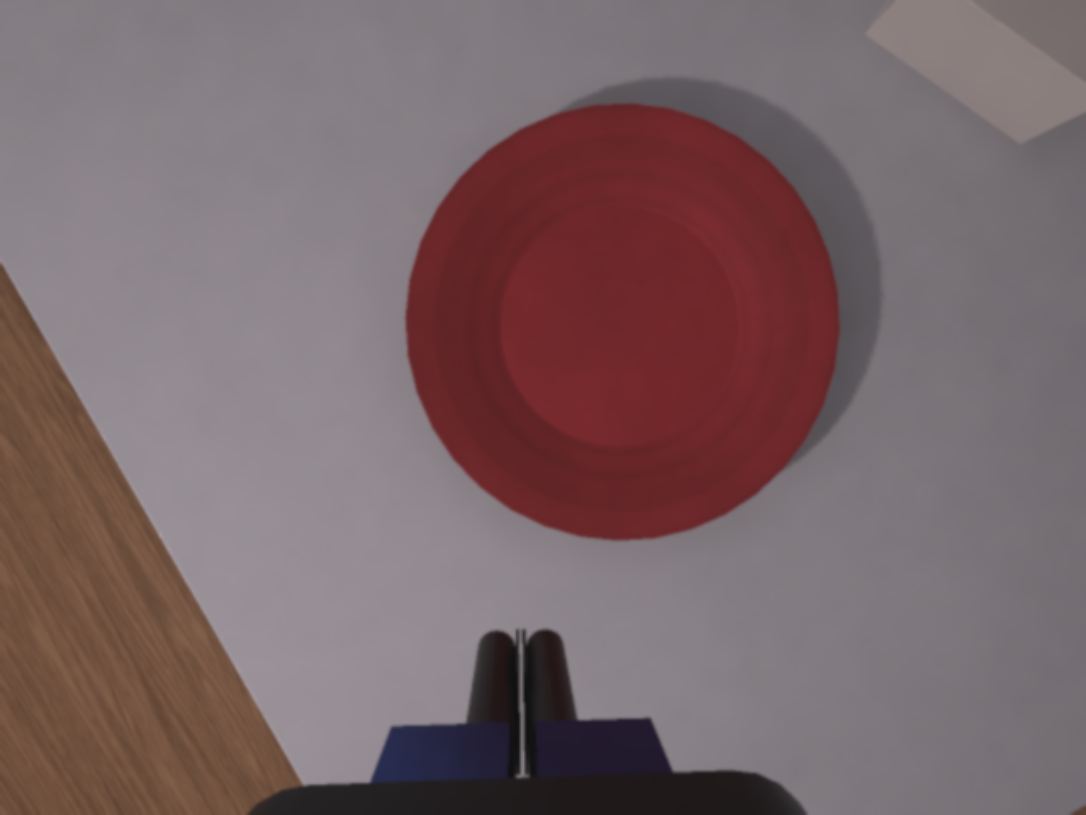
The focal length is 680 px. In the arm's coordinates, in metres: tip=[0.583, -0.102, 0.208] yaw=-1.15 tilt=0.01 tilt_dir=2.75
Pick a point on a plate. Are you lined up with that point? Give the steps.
Plate: at (621, 321)
Spot straight below the gripper: (522, 510)
Offset right in the picture ≈ 0.055 m
Offset up in the picture ≈ 0.104 m
Picture right, in the arm's axes = (cos(yaw), sin(yaw)) = (cos(-1.15), sin(-1.15)) = (0.408, -0.913)
Picture up, in the arm's axes = (-sin(yaw), cos(yaw)) = (0.913, 0.408)
Move = offset right × picture right + offset up × picture up = 0.055 × (0.408, -0.913) + 0.104 × (0.913, 0.408) = (0.117, -0.008) m
New position = tip + move = (0.583, -0.102) + (0.117, -0.008) = (0.700, -0.110) m
Distance to move = √(0.117² + (-0.008)²) = 0.117 m
Lined up (within 0.02 m)? 0.117 ≥ 0.02, so no
